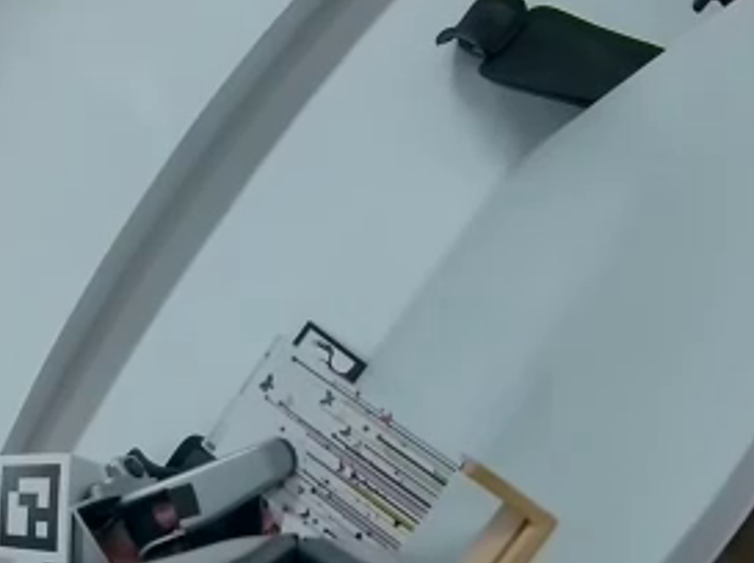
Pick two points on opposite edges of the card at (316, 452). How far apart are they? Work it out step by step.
Real size ≈ 13.5 cm
Endpoints: (241, 393), (412, 529)
Apparent size = √((412 − 241)² + (529 − 393)²) = 218 px
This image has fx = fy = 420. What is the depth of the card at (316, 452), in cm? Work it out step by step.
Distance = focal length × real size ÷ apparent size = 420 × 13.5 ÷ 218 = 26.0 cm
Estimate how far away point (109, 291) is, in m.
1.11
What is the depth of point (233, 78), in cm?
92.1
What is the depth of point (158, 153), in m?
0.94
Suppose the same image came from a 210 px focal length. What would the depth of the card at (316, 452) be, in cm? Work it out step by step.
Distance = focal length × real size ÷ apparent size = 210 × 13.5 ÷ 218 = 13.0 cm
